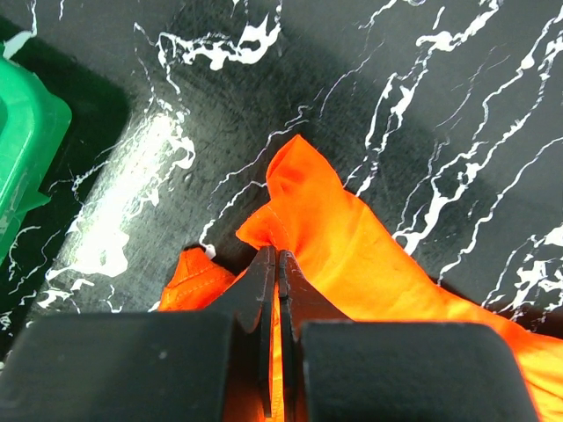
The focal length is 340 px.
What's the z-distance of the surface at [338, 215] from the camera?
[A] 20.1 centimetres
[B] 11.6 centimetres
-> [A]
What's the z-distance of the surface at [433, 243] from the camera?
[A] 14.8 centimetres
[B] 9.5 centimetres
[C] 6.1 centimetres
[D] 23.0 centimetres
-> [D]
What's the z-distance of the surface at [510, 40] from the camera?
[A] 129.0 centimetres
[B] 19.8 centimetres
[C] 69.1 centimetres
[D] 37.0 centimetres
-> [B]
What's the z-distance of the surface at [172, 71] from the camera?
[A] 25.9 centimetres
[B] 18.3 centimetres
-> [B]
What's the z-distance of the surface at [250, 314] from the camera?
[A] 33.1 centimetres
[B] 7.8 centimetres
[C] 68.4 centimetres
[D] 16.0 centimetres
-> [B]
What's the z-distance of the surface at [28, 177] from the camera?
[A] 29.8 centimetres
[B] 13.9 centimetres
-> [B]
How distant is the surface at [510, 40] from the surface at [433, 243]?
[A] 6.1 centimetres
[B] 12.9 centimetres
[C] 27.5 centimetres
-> [B]
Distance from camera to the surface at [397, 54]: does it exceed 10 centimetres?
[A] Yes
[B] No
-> [A]
